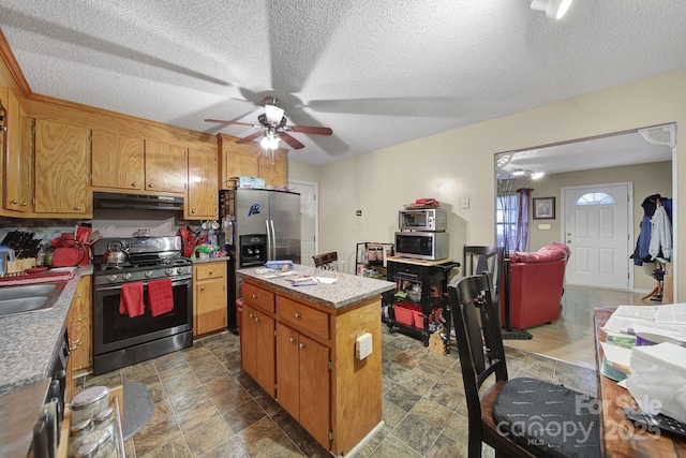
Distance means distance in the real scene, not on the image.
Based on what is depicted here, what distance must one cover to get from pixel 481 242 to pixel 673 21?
2.01 m

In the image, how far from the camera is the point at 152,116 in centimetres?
270

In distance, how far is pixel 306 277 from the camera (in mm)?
1907

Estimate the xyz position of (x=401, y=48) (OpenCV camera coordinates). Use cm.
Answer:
(38, -117, 169)

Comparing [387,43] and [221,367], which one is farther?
[221,367]

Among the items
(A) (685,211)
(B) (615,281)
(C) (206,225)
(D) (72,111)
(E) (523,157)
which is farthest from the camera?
(B) (615,281)

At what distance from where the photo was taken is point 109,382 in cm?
214

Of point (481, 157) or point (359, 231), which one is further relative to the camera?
point (359, 231)

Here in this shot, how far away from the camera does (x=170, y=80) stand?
2043mm

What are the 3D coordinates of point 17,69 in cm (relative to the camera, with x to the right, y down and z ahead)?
(-233, -114, 186)

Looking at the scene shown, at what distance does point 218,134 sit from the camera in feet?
10.7

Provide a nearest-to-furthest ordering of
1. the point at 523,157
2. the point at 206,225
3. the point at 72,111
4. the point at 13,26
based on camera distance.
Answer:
the point at 13,26, the point at 72,111, the point at 206,225, the point at 523,157

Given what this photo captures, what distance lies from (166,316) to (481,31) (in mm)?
3462

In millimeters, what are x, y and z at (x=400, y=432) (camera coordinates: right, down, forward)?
(358, 1270, 1619)

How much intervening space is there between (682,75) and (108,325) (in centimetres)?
502

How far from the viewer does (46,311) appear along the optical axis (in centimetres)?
124

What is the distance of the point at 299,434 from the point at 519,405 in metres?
1.26

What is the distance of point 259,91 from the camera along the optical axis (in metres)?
2.19

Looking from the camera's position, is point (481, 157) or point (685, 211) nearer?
point (685, 211)

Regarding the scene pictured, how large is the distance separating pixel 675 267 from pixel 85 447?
3449 millimetres

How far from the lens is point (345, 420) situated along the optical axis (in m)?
1.42

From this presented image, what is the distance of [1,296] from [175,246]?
1523mm

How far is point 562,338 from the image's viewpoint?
2.86 meters
